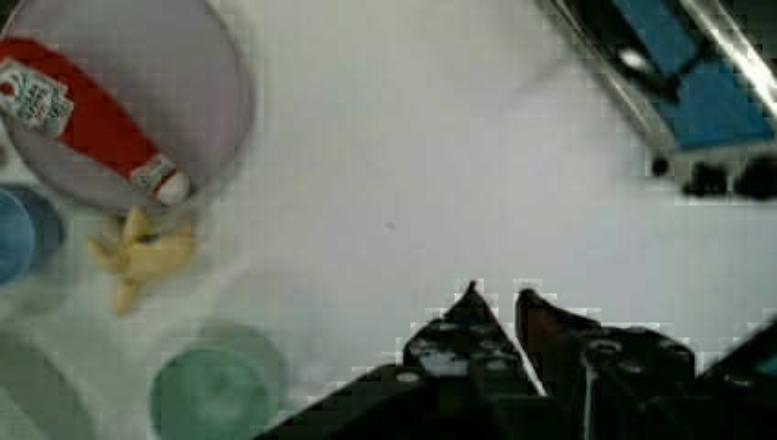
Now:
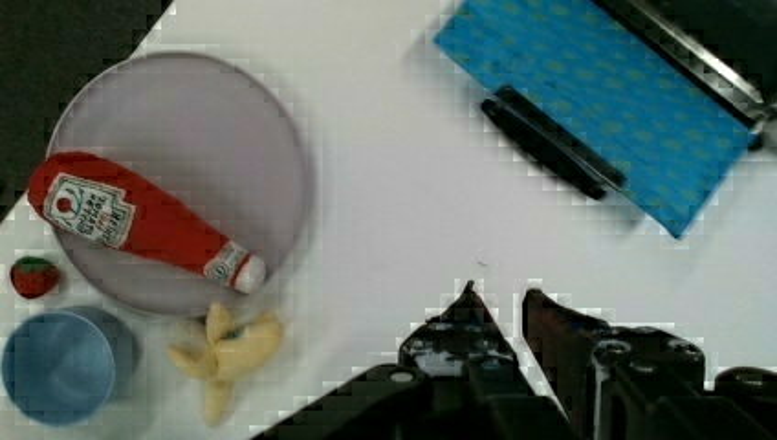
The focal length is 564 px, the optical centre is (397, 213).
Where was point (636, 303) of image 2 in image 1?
hidden
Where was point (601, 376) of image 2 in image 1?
on the gripper
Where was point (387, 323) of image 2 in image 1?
hidden
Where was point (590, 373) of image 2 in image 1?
on the gripper
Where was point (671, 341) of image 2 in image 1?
on the gripper
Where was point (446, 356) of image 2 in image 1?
on the gripper
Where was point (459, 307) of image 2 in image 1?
on the gripper
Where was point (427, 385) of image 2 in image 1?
on the gripper
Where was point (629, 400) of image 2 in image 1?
on the gripper
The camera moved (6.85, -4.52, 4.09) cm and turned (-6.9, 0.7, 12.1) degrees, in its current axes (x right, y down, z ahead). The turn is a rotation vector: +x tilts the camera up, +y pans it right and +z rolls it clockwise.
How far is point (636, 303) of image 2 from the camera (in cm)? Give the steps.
Same point in image 1: hidden, so can't triangulate
Depth ≈ 55.3 cm
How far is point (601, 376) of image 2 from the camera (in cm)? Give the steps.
Same point in image 1: it moves with the camera, so can't triangulate
Depth ≈ 12.4 cm
